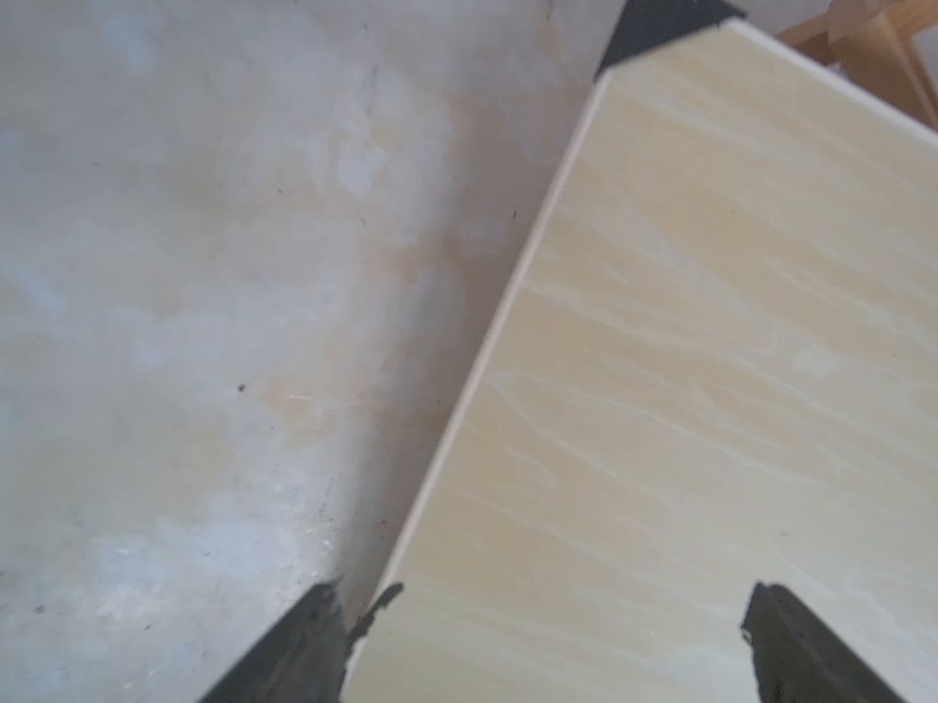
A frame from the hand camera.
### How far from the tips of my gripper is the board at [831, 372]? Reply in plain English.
The board at [831, 372] lies roughly 0.130 m from the fingertips.

